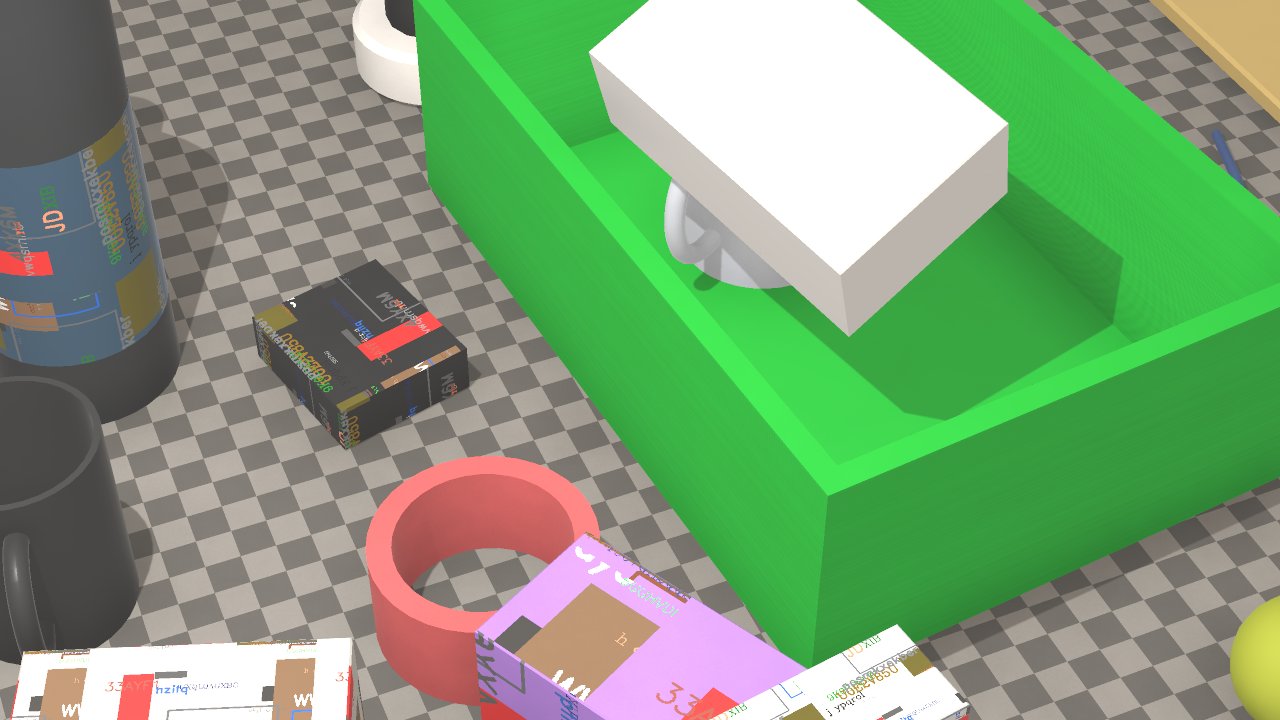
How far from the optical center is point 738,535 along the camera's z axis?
901 millimetres

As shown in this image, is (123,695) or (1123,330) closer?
(123,695)

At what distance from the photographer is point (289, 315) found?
1014mm

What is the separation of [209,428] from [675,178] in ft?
0.81

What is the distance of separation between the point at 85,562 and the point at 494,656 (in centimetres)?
18.7

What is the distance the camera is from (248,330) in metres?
1.05

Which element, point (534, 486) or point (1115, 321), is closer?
point (534, 486)

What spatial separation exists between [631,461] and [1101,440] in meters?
0.22

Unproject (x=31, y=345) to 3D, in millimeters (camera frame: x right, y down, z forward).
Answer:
(-275, -7, 961)

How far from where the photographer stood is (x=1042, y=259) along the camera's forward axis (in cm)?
108.1

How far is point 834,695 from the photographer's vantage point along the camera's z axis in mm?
668

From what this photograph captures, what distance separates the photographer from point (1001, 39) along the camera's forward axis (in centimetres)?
104.9

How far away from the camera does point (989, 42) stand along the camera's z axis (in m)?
1.06

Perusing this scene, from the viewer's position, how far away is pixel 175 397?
1.01 meters

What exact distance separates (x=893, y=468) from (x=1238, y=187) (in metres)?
0.24

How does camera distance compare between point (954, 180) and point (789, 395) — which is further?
point (789, 395)

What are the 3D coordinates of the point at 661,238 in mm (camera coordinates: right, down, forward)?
(11, -62, 1092)
